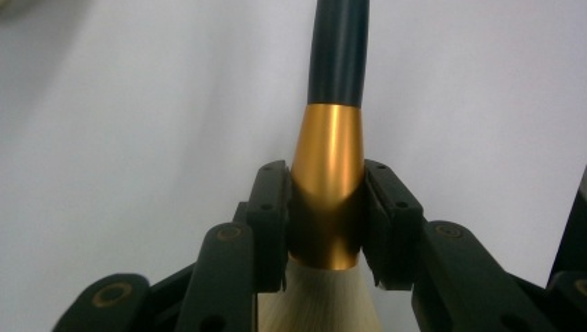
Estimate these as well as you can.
Quick one: depth of the spot at pixel (x=7, y=198) in mm? Roughly is fine. Use a full sentence.
Answer:
In this image, the depth of the spot at pixel (x=7, y=198) is roughly 123 mm.
What's the distance from my viewpoint to the spot at pixel (x=417, y=87) in mm? Roughly is fine. Use a full sentence.
Answer:
By my estimate, the spot at pixel (x=417, y=87) is 160 mm from the camera.
Estimate the distance between the camera and the spot at pixel (x=518, y=158). Answer in mm. Roughly is fine. Use a full sentence.
Answer:
The z-distance from the camera to the spot at pixel (x=518, y=158) is 170 mm.
What distance is there between the spot at pixel (x=7, y=198) and the spot at pixel (x=100, y=165) in mm? Roughly is fine. Reply in plain English.
Answer:
Straight-line distance, the spot at pixel (x=7, y=198) to the spot at pixel (x=100, y=165): 37 mm.
How much distance separates the camera from the spot at pixel (x=326, y=180) in mm? Roughly is fine. Use a full sentence.
Answer:
By my estimate, the spot at pixel (x=326, y=180) is 78 mm from the camera.
What's the z-distance of the spot at pixel (x=148, y=103) from the camera in mm? Roughly is fine. Use a full sentence.
Answer:
Measured from the camera, the spot at pixel (x=148, y=103) is 134 mm away.
